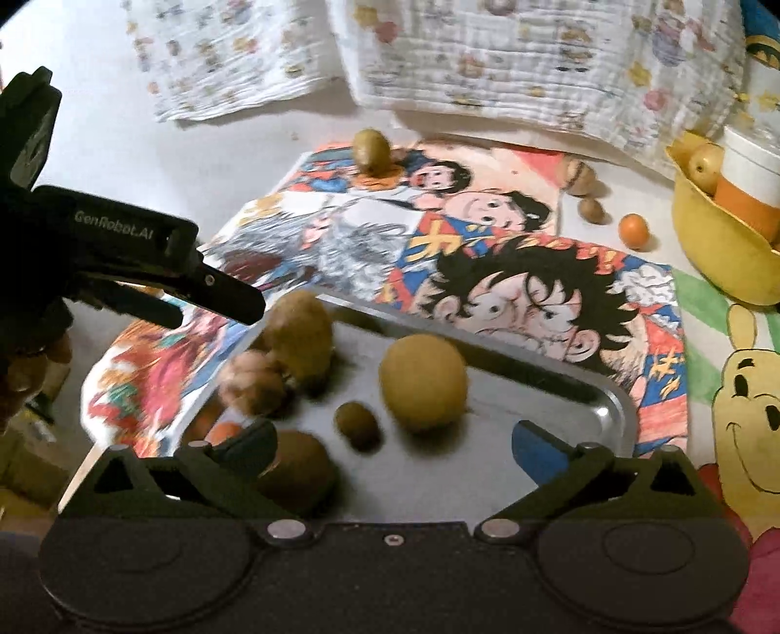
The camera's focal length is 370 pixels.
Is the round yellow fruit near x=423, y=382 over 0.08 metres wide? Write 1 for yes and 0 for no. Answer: 0
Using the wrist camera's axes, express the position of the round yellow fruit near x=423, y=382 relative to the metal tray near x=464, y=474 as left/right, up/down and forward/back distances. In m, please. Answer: left 0.027, then up 0.060, then back 0.004
